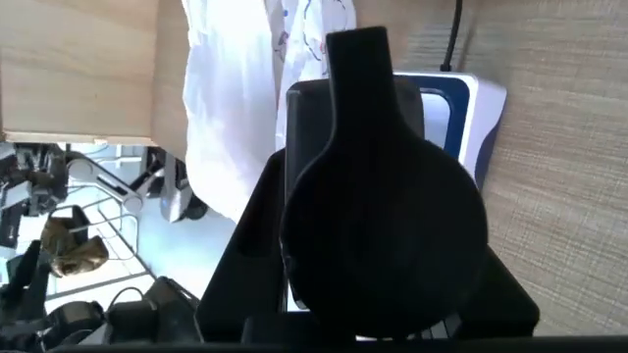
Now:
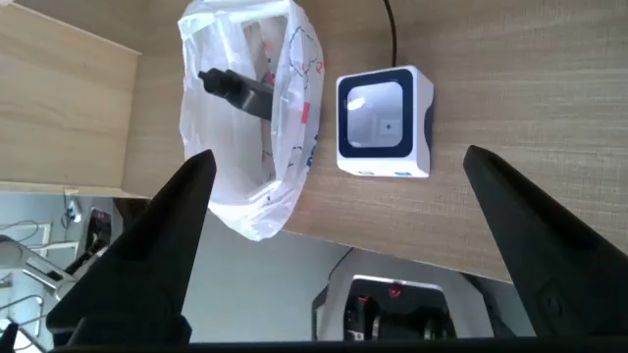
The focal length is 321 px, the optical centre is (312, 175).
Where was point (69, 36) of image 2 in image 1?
out of view
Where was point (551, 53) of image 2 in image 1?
out of view
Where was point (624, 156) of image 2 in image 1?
out of view
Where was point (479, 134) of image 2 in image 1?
[572, 185]
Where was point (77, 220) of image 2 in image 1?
hidden
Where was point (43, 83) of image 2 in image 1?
[57, 25]
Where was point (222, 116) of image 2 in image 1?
[232, 85]
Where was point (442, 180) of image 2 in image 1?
[495, 237]
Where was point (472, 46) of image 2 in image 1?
[602, 29]
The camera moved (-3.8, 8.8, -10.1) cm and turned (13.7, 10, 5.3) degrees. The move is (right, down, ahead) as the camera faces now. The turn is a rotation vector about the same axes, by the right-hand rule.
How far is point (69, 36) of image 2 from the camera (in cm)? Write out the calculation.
Match in image 1: out of view, so can't triangulate
Depth ~ 62.1 cm
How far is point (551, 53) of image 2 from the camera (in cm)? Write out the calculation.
Match in image 1: out of view, so can't triangulate
Depth ~ 30.7 cm
